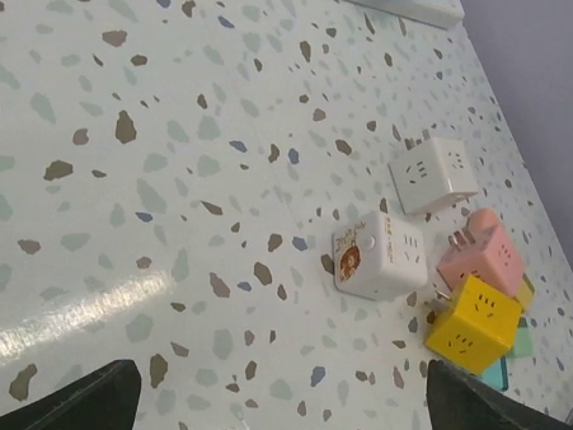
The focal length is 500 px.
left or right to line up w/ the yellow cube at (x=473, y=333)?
Right!
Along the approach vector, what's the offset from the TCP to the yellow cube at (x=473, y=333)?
Approximately 178 millimeters.
